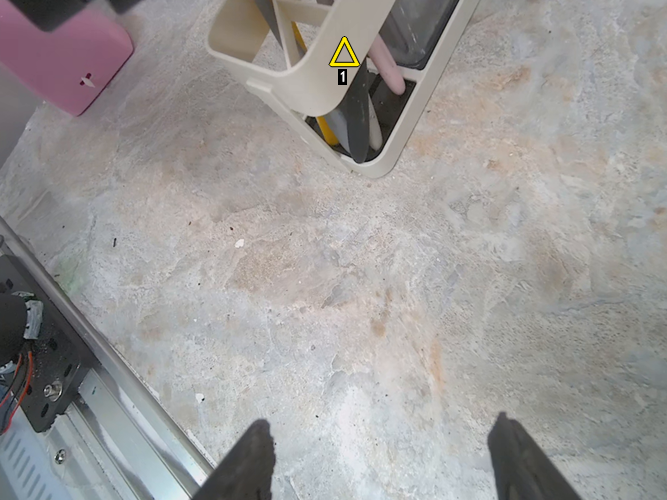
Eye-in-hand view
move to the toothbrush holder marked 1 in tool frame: Left by 2cm, then up by 7cm, then forward by 15cm.
